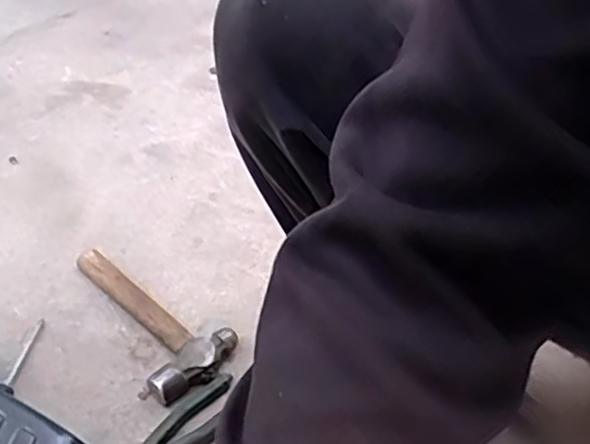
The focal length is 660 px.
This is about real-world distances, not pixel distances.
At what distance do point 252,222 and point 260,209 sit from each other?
2.9 centimetres

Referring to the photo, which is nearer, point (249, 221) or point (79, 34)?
point (249, 221)

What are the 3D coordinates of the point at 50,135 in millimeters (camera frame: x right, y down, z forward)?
(-387, -137, 1025)

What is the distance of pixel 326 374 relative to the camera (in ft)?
0.78

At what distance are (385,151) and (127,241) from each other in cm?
66.8

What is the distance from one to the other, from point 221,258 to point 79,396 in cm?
24.7

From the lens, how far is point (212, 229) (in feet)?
2.90

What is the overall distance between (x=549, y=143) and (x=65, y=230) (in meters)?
0.76

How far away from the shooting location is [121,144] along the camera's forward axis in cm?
100.3

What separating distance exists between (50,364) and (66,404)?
0.195ft

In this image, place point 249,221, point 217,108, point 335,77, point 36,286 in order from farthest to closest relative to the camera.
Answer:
point 217,108 > point 249,221 > point 36,286 > point 335,77

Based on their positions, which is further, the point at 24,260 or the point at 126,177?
the point at 126,177

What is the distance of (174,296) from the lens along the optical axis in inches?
31.15

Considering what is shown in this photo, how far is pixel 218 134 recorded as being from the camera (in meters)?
1.03

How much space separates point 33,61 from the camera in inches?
46.01

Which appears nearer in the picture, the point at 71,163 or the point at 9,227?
the point at 9,227

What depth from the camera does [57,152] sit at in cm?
98.8

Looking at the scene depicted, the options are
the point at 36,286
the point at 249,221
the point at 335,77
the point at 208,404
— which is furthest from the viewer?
the point at 249,221

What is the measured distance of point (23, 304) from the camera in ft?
2.56

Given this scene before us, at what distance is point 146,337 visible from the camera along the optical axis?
752 mm

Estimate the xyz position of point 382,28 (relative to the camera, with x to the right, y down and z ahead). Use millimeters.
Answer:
(49, -108, 374)

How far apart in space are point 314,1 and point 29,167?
0.73 metres

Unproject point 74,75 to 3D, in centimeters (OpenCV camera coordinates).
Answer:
(-38.5, -25.6, 113.7)
